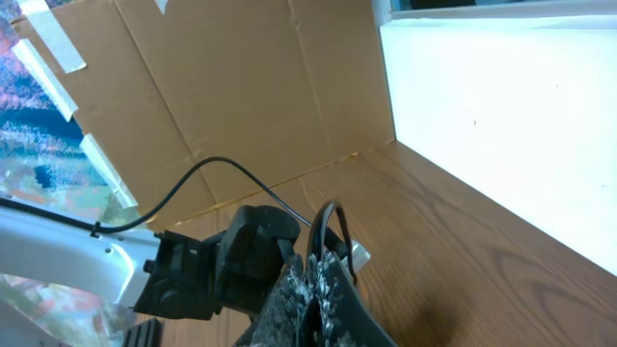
**Question:** How far is the spot at (201, 333) from where the picture was taken?
[1] 99.4 centimeters [2] 58.6 centimeters
**Answer:** [2]

**Question:** Who's closer to the camera, the spot at (556, 240) or the cardboard wall located at (241, 87)?
[1] the cardboard wall located at (241, 87) [2] the spot at (556, 240)
**Answer:** [2]

**Question:** How far off is the spot at (24, 134) from whoever took this picture?
[1] 75.4 centimeters [2] 146.0 centimeters
**Answer:** [1]

**Question:** Compute the depth of the spot at (288, 200) in camera coordinates.
[1] 43.3 centimeters [2] 89.2 centimeters [3] 62.1 centimeters
**Answer:** [2]

**Question:** the depth at the spot at (567, 163)?
[1] 47.8 centimeters [2] 13.3 centimeters [3] 25.2 centimeters
**Answer:** [1]

